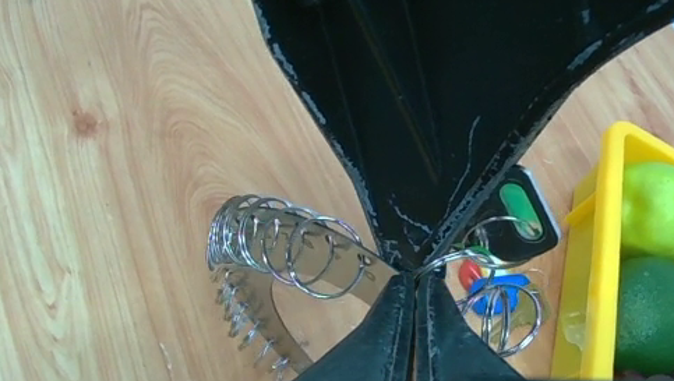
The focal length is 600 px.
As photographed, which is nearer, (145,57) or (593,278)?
(593,278)

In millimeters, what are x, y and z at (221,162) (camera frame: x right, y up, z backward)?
(-62, 15, -341)

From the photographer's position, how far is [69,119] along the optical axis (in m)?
0.327

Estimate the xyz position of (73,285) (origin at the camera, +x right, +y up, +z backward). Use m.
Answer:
(-0.116, -0.043, -0.282)

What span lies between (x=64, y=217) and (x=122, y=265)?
3.6cm

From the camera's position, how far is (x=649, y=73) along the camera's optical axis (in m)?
0.549

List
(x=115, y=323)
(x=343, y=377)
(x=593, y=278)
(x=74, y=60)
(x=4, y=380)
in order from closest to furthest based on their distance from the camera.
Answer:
1. (x=343, y=377)
2. (x=4, y=380)
3. (x=115, y=323)
4. (x=593, y=278)
5. (x=74, y=60)

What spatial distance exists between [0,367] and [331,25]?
21.6cm

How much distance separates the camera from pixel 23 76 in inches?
13.12

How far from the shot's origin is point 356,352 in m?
0.093

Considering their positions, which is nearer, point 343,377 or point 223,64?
point 343,377

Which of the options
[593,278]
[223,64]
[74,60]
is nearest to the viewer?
[593,278]

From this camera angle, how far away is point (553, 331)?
348 millimetres

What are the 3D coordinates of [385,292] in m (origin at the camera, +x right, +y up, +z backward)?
(0.011, -0.022, -0.127)

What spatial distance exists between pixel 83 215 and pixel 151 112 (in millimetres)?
73

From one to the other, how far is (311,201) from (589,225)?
0.176 meters

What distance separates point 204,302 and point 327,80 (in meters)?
0.194

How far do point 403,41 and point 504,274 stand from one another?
26.8cm

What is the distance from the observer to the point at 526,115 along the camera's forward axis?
10.4 cm

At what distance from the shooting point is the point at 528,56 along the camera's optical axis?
98mm

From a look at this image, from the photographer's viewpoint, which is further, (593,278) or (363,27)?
(593,278)

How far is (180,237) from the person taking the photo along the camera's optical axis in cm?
31.0

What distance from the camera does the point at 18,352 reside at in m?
0.260
